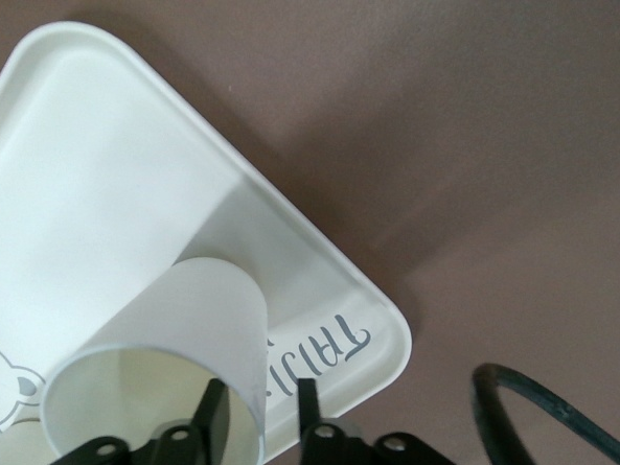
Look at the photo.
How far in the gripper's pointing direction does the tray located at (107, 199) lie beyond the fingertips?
3.4 cm

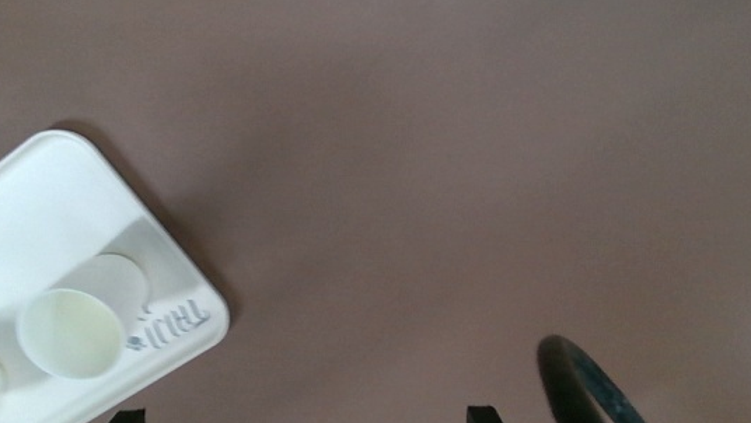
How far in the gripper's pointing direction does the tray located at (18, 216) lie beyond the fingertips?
27.8 cm

